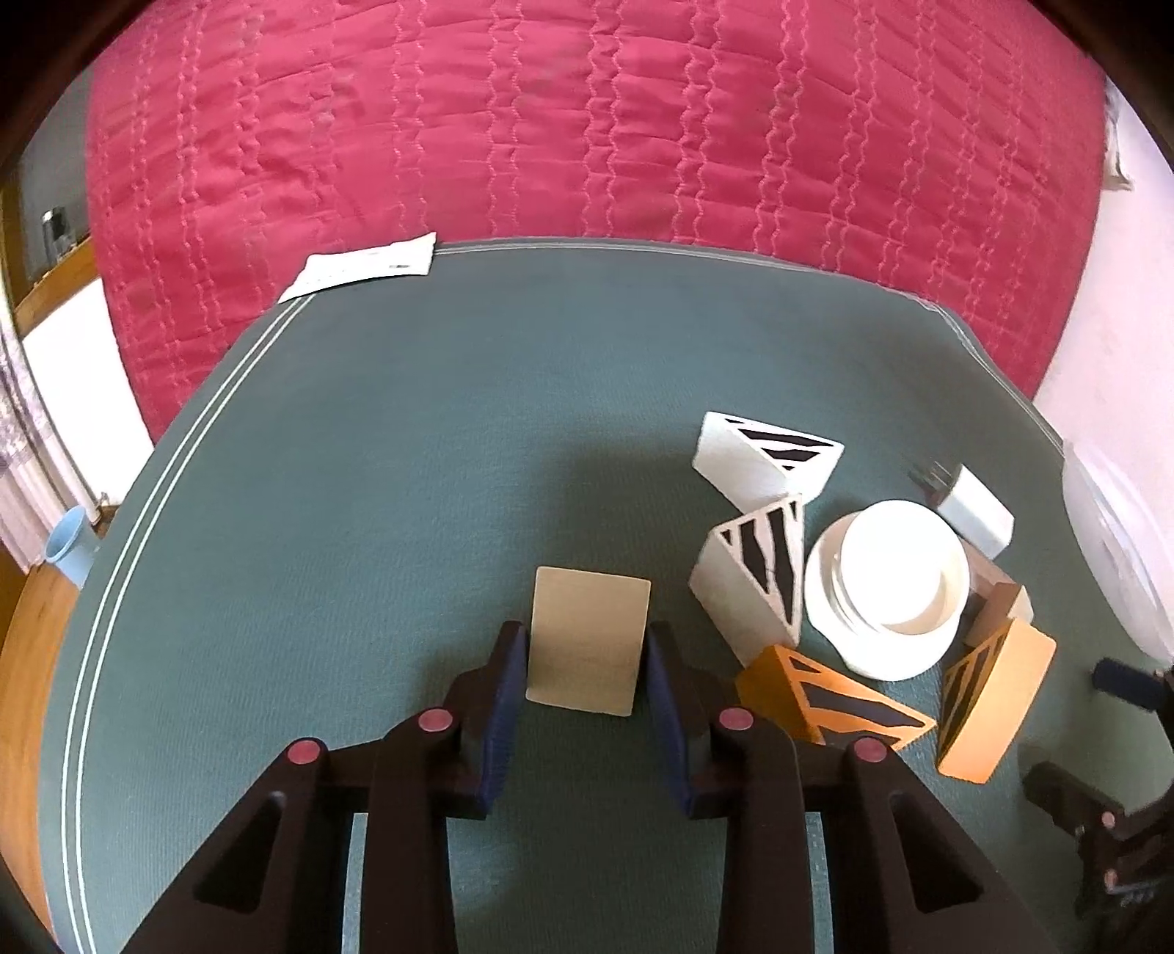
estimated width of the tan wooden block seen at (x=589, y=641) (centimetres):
3
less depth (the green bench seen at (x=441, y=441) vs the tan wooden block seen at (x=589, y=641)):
tan wooden block
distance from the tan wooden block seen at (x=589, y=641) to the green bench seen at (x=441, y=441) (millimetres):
123
